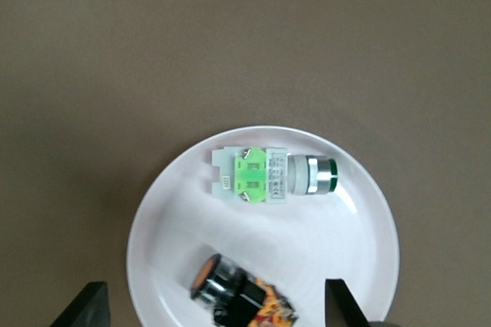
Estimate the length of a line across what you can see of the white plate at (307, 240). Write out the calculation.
Real size: about 18.3 cm
Edge pixels: (127, 252), (398, 252)
Size in pixels = 398 - 127 = 271 px
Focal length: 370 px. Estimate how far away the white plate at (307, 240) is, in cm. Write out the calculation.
Distance = focal length * real size / size in pixels = 370 * 18.3 / 271 = 25.0 cm
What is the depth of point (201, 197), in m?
0.26
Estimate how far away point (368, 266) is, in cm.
26.3
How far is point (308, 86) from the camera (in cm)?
26.4
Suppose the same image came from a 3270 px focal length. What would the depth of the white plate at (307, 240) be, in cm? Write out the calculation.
Distance = focal length * real size / size in pixels = 3270 * 18.3 / 271 = 220.8 cm
